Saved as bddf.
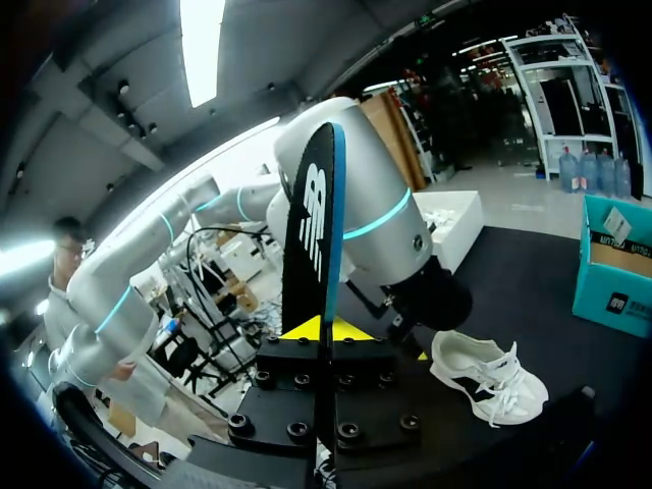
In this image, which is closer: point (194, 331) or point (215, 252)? Point (194, 331).
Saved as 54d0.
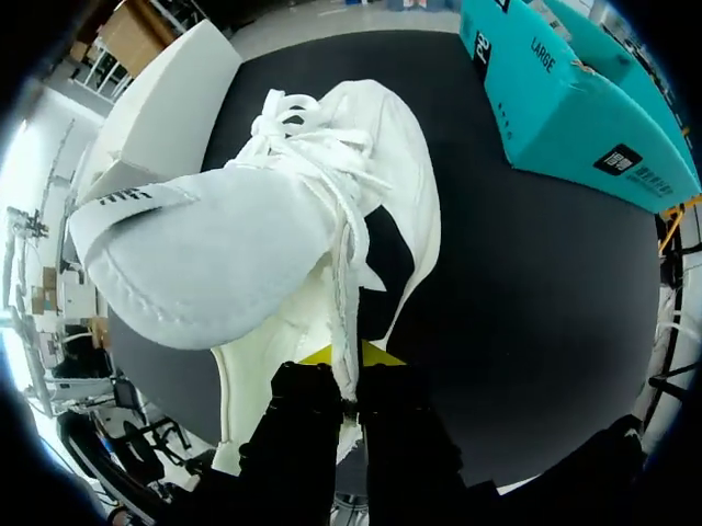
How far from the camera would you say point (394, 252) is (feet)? 0.7 ft.
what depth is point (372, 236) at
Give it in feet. 0.7 ft.
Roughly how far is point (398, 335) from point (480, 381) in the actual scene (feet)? 0.3 ft.
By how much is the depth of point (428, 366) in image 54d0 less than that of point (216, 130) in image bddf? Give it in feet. 12.0 ft.
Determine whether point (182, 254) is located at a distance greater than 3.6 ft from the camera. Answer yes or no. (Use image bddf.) Yes.
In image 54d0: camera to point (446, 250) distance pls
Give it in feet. 0.7 ft.
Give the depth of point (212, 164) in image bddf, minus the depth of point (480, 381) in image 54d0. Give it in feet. 12.4 ft.
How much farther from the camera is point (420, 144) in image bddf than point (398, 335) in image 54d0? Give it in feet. 9.3 ft.
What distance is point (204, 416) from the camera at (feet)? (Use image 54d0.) 0.8 ft.
